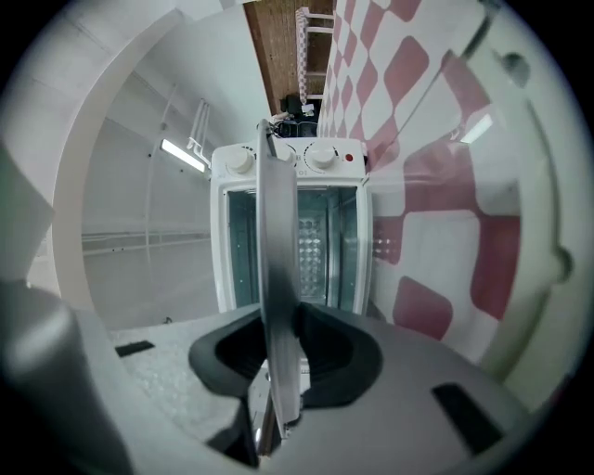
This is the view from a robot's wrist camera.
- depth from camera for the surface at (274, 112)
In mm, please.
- 2758 millimetres
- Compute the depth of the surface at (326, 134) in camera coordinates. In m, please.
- 0.498 metres
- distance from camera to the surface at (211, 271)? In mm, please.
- 3978 millimetres
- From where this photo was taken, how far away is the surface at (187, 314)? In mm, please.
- 2736 millimetres
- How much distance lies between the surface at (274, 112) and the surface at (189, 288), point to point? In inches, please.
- 191.5 inches
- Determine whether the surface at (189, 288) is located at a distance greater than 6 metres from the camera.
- no
